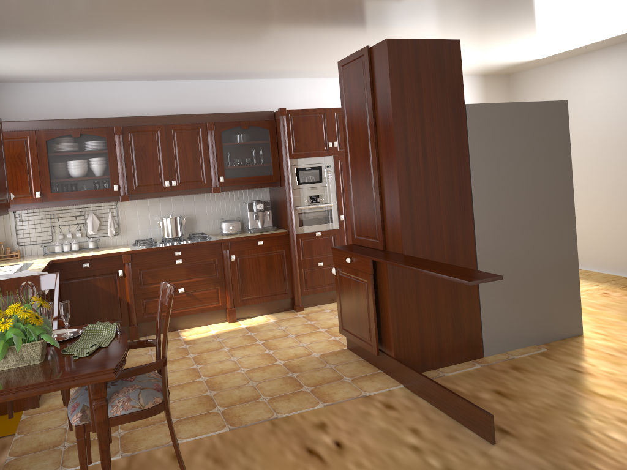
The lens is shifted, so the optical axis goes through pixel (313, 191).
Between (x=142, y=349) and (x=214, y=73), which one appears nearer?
(x=142, y=349)

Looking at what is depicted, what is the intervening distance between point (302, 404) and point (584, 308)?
2.89 m

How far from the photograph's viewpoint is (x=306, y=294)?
5514 millimetres

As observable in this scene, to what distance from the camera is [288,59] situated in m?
5.05

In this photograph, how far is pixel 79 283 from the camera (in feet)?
15.6

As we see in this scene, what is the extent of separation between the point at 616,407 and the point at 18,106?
208 inches

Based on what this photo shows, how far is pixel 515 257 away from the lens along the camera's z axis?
3.84 m

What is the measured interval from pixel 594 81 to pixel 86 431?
234 inches

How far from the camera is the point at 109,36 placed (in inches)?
149

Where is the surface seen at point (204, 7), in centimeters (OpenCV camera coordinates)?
(-67, -114, 334)

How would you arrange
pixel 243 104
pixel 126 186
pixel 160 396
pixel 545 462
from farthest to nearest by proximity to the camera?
pixel 243 104 > pixel 126 186 > pixel 545 462 > pixel 160 396

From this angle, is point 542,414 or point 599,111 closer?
point 542,414

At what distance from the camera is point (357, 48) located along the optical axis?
15.8 feet

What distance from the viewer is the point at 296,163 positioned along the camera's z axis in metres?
5.48

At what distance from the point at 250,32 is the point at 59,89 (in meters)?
2.33

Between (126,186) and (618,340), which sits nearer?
(618,340)

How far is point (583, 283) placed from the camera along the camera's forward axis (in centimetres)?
564

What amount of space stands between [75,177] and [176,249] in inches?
43.5

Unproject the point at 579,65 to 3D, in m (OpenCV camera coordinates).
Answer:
(3.01, -1.43, 6.11)

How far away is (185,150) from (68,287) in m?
1.60

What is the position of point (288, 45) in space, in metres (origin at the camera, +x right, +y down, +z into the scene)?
(-0.21, -1.22, 4.50)

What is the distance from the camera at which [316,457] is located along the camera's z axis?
263 centimetres

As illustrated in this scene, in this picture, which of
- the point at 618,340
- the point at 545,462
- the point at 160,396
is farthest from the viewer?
the point at 618,340
